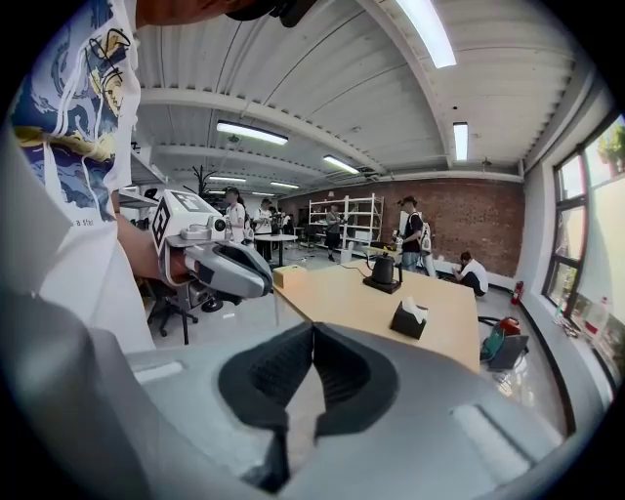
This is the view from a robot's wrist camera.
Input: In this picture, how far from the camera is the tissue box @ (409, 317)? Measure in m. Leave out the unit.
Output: 0.41
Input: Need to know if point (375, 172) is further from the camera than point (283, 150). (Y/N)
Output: Y.
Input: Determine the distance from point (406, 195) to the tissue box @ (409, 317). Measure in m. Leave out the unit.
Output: 4.32
